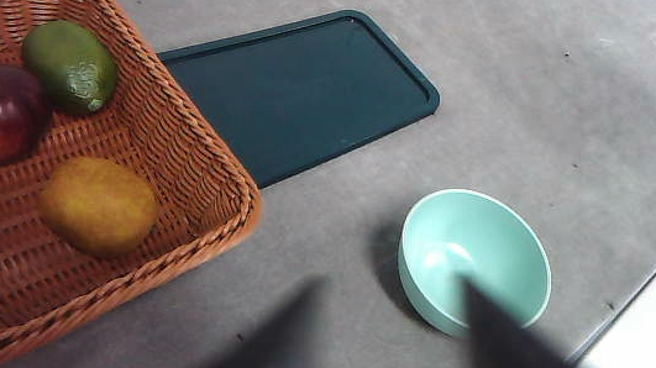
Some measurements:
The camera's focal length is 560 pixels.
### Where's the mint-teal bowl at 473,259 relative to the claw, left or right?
Should be right.

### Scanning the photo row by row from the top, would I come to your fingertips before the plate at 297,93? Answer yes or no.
No.

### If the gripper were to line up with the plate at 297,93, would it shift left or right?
My answer: left.

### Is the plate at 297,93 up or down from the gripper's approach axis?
In the gripper frame, pointing straight at the plate at 297,93 requires the gripper to move down.

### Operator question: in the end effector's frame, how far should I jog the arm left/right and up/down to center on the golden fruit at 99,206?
The alignment correction needed for the golden fruit at 99,206 in the gripper's frame is 18.1 cm to the left and 8.0 cm down.

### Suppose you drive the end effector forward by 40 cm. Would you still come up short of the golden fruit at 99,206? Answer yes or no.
no

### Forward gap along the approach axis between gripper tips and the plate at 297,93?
About 41.6 cm, forward only.

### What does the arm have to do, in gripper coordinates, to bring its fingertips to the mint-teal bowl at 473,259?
Shift 6.7 cm to the right, 17.5 cm down and 30.3 cm forward.

